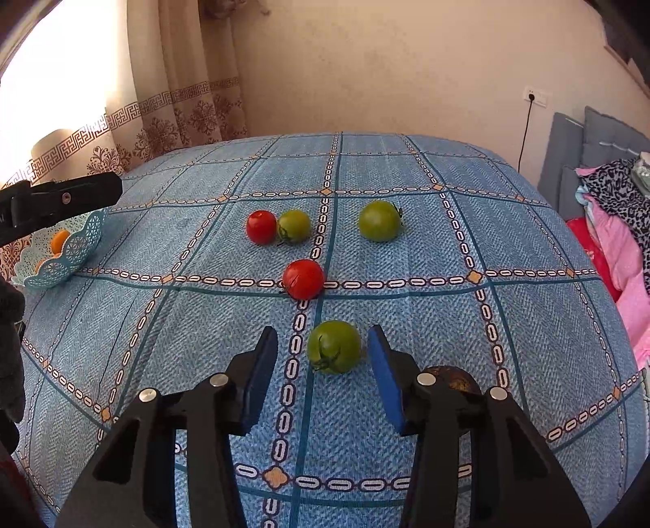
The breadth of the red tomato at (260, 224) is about 1.0 in.
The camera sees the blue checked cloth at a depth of 6.2 in.
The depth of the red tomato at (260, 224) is 7.9 in.
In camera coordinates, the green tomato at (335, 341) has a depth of 4.7 in.
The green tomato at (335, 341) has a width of 1.1 in.
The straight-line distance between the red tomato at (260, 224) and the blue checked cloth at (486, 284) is 7.3 in.
